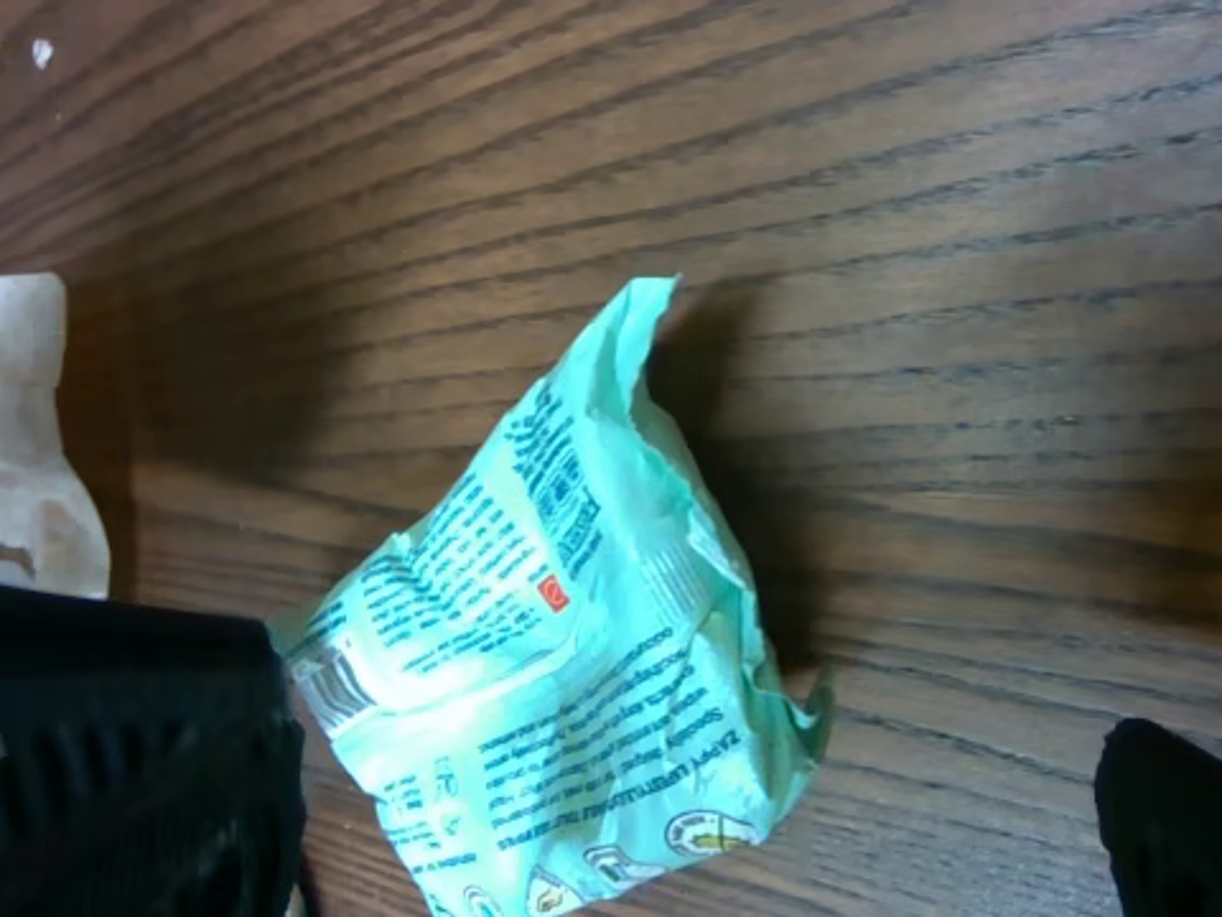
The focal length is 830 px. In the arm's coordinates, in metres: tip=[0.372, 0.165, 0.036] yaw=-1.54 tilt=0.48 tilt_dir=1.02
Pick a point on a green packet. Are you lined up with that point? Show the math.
Green packet: at (579, 742)
Spot straight below the gripper: (764, 704)
Offset right in the picture ≈ -0.030 m
Offset up in the picture ≈ -0.014 m
Picture right, in the arm's axes = (cos(yaw), sin(yaw)) = (cos(-1.54), sin(-1.54)) = (0.031, -1.000)
Picture up, in the arm's axes = (-sin(yaw), cos(yaw)) = (1.000, 0.031)
Move = offset right · picture right + offset up · picture up = -0.030 · (0.031, -1.000) + (-0.014) · (1.000, 0.031) = (-0.015, 0.030) m
New position = tip + move = (0.372, 0.165) + (-0.015, 0.030) = (0.357, 0.195) m
Distance to move = √((-0.015)² + 0.030²) = 0.034 m
Lined up (within 0.02 m)? 0.034 ≥ 0.02, so no
